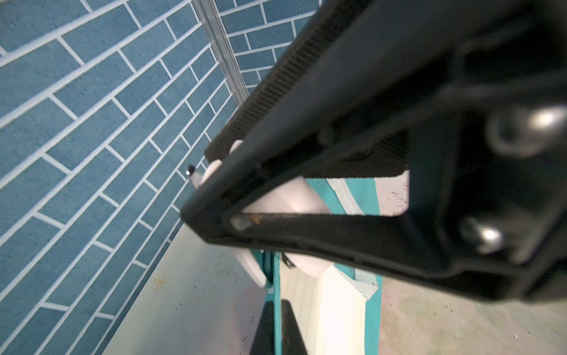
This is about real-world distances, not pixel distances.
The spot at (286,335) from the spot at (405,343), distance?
Around 27cm.
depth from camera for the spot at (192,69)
Roughly 47cm.
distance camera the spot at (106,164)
33cm from the camera.
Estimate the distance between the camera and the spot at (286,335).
I'd estimate 7cm.
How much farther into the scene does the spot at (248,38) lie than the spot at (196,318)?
I'd say 15cm.
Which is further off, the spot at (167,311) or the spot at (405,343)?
The spot at (167,311) is the more distant one.
